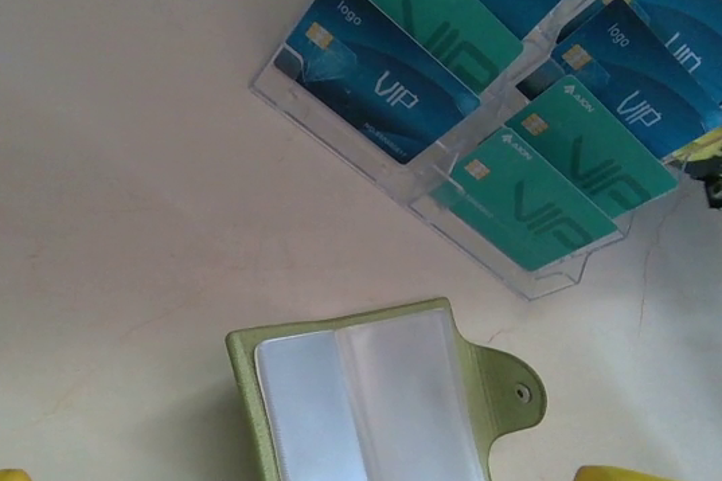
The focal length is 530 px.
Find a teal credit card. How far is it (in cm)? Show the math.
Location: (514, 198)
Edge pixels: (495, 244), (557, 172)
Size in pixels = √((557 − 495)² + (244 − 172)²) = 95 px
Real size ≈ 5.1 cm
Distance = focal length × real size ÷ size in pixels = 530 × 5.1 ÷ 95 = 28.5 cm
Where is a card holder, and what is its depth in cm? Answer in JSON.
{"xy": [377, 410], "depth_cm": 24.3}
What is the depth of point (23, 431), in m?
0.184
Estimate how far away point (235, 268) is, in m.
0.230
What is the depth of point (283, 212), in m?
0.245
